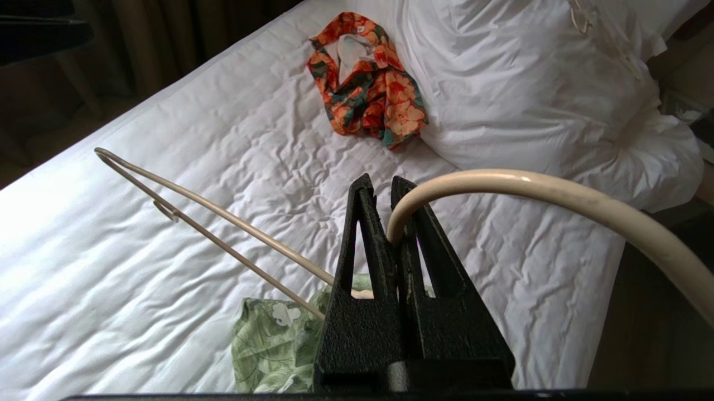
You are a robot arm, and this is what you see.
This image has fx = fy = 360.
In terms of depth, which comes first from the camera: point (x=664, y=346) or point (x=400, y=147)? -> Point (x=400, y=147).
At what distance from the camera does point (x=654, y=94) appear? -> 1.03 meters.
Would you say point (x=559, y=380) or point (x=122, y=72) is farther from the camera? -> Point (x=122, y=72).
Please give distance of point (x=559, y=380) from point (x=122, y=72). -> 1.96 meters.
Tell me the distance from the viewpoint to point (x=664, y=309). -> 1.59 meters.
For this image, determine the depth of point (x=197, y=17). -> 1.56 meters.
